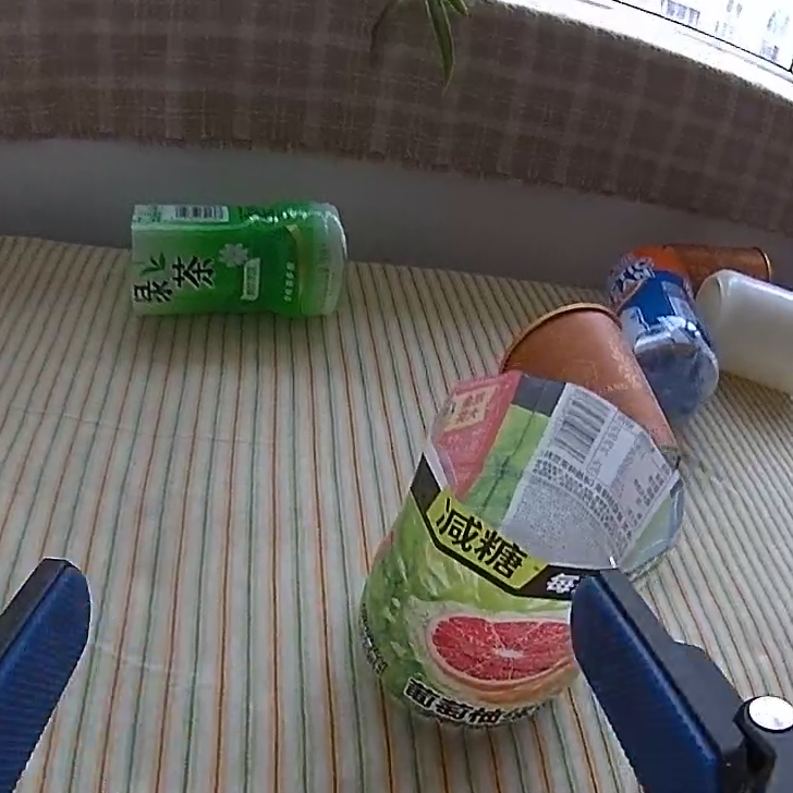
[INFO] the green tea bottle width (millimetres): 59
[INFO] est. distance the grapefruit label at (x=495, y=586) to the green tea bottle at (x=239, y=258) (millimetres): 239
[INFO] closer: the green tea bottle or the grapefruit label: grapefruit label
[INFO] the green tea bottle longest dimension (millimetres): 116
